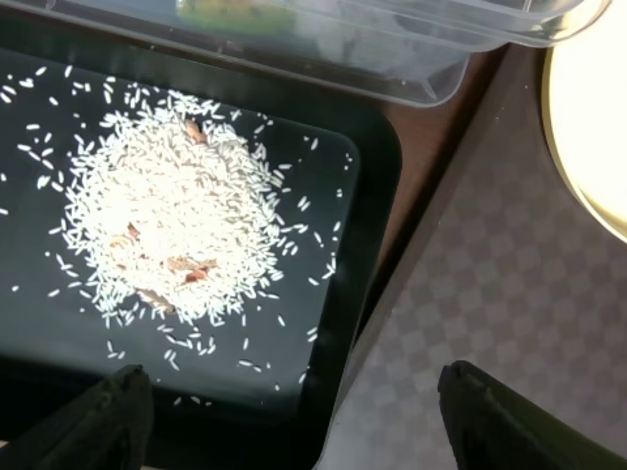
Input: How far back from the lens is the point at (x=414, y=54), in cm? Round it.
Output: 20 cm
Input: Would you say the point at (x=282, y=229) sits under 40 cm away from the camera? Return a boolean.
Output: true
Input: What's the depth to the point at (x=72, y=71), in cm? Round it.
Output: 20 cm
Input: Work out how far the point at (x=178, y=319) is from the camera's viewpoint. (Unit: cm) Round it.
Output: 23 cm
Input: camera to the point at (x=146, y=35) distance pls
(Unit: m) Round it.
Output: 0.20 m
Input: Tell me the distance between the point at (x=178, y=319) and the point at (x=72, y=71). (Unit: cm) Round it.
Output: 14 cm
